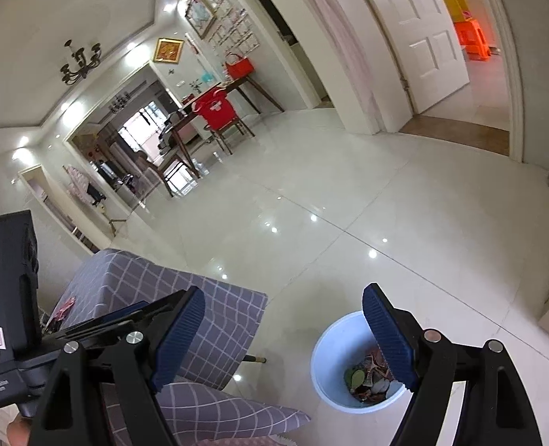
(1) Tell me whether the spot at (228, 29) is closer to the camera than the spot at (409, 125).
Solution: No.
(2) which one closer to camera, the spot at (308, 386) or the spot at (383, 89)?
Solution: The spot at (308, 386).
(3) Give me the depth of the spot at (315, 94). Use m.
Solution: Approximately 2.46 metres.
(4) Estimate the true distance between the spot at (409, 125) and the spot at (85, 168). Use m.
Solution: Approximately 4.74 metres.
